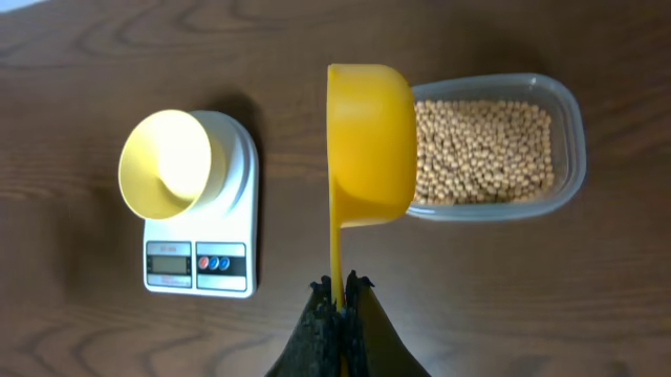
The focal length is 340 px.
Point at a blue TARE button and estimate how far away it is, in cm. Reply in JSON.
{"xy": [224, 262], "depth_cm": 38.9}
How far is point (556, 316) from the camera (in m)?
0.307
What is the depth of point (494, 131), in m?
0.304
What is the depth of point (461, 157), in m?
0.303
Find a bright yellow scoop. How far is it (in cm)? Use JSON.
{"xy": [371, 140], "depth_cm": 9.5}
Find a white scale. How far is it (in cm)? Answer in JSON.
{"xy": [199, 256], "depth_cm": 39.9}
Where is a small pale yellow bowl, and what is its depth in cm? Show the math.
Position in the image: (173, 160)
Opposite edges: (148, 116), (188, 210)
Span in the image = sqrt((188 - 148)**2 + (210 - 116)**2) = 102 px
Physical span ~ 11.2 cm
Depth = focal length * physical span / span in the image = 340 * 11.2 / 102 = 37.3 cm
